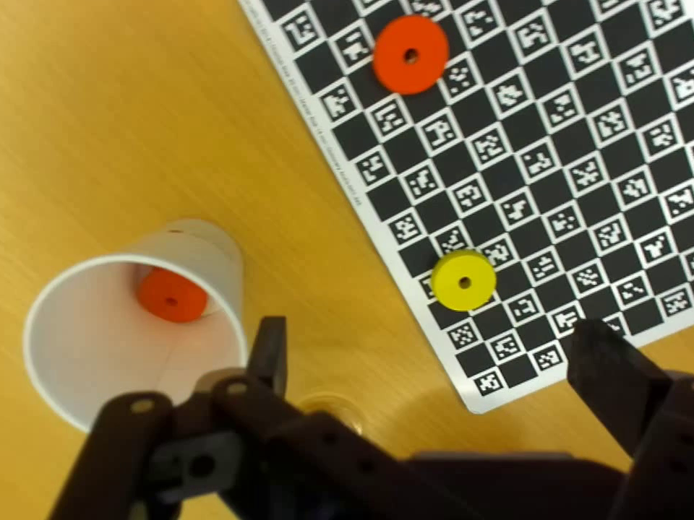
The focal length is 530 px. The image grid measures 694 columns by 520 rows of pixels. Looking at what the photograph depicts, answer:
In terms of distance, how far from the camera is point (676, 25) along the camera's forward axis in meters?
0.268

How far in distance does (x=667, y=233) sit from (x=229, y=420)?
0.291 m

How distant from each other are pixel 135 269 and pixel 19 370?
4.73 inches

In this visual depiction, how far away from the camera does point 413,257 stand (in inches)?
12.30

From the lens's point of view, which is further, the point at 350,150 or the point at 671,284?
the point at 671,284

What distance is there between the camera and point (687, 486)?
82mm

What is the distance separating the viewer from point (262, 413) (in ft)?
0.345

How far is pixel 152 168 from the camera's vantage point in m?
0.295

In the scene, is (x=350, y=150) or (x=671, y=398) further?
(x=350, y=150)

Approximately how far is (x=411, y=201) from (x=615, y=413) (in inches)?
7.14

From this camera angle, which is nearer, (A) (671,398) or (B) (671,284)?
(A) (671,398)

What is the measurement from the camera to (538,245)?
31.0 cm

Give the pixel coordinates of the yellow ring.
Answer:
(477, 274)

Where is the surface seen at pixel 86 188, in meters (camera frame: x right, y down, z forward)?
(-0.148, -0.041, 0.297)

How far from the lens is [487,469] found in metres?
0.094

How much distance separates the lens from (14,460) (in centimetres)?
35.3

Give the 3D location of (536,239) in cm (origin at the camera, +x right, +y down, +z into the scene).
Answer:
(10.8, -1.2, 30.8)

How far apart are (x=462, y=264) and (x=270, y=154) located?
0.409ft
